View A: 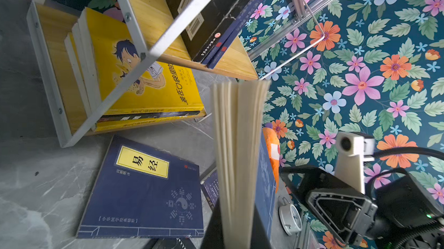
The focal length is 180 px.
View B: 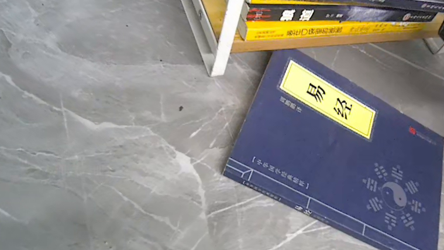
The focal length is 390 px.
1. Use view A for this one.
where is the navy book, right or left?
left
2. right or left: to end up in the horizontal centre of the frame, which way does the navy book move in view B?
left
